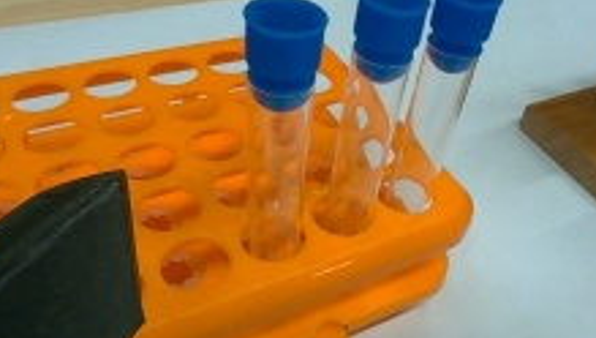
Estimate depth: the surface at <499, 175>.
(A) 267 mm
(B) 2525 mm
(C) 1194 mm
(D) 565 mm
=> (A) 267 mm
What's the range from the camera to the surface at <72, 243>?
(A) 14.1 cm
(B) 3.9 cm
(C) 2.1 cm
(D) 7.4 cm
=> (D) 7.4 cm
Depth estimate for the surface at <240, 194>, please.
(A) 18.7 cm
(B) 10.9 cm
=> (A) 18.7 cm
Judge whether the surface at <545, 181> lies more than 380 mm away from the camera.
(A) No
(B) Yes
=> (A) No
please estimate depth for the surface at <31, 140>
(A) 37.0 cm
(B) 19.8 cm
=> (B) 19.8 cm
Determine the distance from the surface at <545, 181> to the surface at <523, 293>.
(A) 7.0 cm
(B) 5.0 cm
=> (A) 7.0 cm
